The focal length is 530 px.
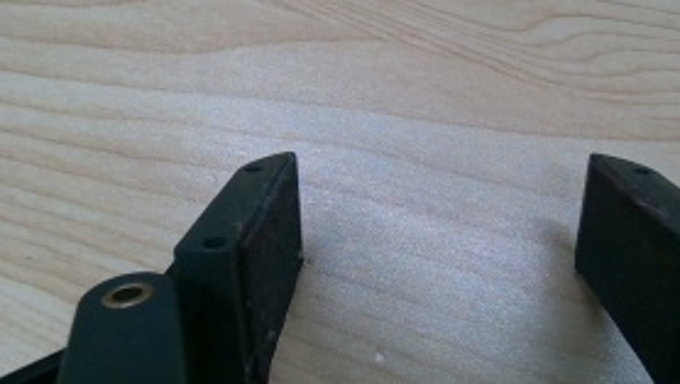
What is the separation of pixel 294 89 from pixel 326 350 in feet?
0.206

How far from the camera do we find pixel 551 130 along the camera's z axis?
4.70 inches

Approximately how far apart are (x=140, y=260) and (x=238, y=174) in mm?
38

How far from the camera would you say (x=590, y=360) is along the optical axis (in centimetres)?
9.6

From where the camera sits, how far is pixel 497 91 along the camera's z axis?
0.412 feet

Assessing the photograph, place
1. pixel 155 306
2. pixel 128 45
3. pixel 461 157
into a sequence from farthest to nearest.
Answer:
1. pixel 128 45
2. pixel 461 157
3. pixel 155 306

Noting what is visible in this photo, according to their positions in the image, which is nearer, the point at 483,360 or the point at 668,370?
the point at 668,370

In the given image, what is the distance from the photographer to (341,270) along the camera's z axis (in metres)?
0.108

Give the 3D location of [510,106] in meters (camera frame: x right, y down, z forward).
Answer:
(0.041, -0.021, 0.123)

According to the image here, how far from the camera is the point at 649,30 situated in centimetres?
13.1

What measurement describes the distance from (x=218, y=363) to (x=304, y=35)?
9.2 centimetres

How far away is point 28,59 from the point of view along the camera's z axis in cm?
14.1

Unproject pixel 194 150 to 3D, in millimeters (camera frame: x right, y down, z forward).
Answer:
(-33, -10, 125)

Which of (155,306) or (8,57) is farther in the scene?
(8,57)

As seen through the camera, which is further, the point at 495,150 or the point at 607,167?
the point at 495,150

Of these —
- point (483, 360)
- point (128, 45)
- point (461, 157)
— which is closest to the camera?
point (483, 360)

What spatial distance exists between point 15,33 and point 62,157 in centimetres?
4.5

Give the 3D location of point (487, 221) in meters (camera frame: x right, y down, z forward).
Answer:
(0.031, 0.006, 0.110)

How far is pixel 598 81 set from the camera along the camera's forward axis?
125 millimetres

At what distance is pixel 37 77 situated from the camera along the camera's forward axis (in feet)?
0.454

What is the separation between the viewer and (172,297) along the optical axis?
0.213ft

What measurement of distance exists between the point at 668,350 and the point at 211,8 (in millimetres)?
131

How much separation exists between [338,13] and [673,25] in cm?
8.9
